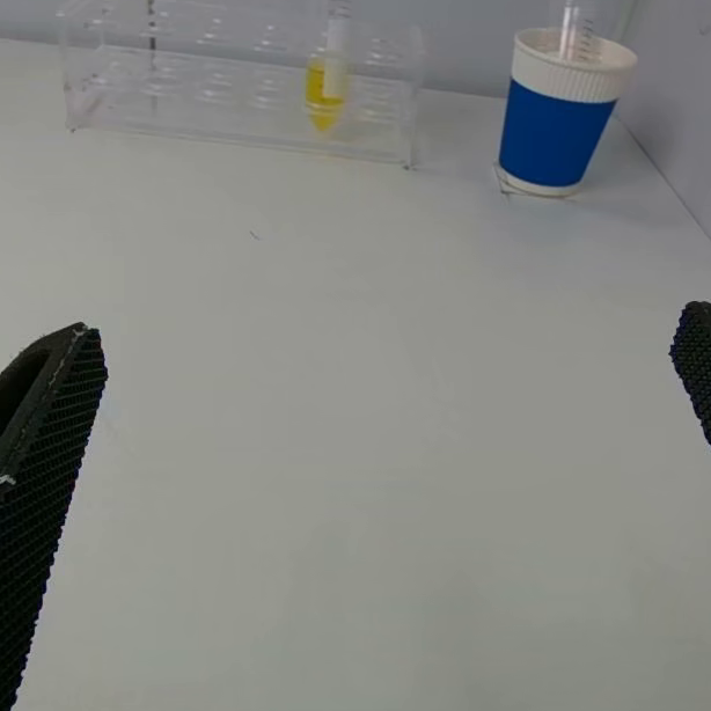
The overall length of the cup at <563, 88> works out to 9.1 centimetres.
Edge to edge, the cup at <563, 88> spans 6.3 centimetres.
From the viewpoint of this photo, the cup at <563, 88> is 45.9 centimetres away.
